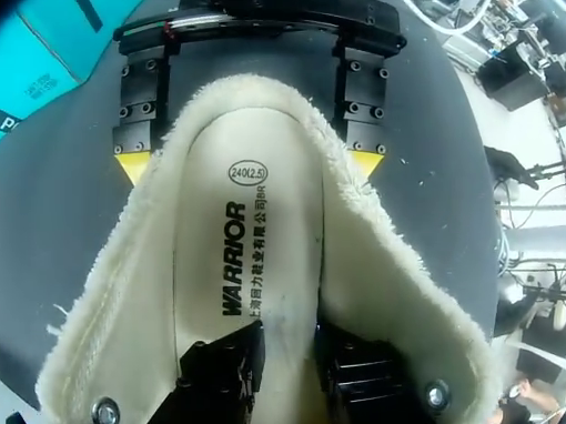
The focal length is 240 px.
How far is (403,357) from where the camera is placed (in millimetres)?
62

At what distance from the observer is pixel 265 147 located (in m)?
0.109

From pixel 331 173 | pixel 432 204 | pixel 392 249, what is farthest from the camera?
pixel 432 204

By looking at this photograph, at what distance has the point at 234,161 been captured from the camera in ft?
0.359

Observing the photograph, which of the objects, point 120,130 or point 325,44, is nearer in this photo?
point 120,130

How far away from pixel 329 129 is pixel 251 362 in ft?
0.336

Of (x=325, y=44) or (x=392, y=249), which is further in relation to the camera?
(x=325, y=44)

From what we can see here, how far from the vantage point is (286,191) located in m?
0.108

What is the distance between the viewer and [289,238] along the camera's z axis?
107 millimetres

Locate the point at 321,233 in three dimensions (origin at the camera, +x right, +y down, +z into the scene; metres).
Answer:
(0.017, 0.010, 0.105)

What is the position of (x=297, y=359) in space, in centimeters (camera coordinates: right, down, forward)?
(0.7, 7.2, 9.9)

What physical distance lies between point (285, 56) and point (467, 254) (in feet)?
0.650

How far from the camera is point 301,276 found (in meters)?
0.105

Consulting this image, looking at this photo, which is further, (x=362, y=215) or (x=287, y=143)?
(x=287, y=143)

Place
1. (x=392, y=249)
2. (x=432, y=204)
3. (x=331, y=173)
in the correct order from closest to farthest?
(x=392, y=249), (x=331, y=173), (x=432, y=204)

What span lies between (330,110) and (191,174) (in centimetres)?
9.3

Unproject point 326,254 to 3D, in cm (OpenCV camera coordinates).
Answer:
(2.0, 1.9, 10.3)

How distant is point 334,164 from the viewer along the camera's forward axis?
0.295 ft

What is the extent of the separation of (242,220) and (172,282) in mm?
46

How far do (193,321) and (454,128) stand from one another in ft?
0.762

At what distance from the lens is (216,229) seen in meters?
0.108

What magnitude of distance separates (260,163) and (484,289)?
0.640 ft

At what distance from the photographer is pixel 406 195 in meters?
0.135
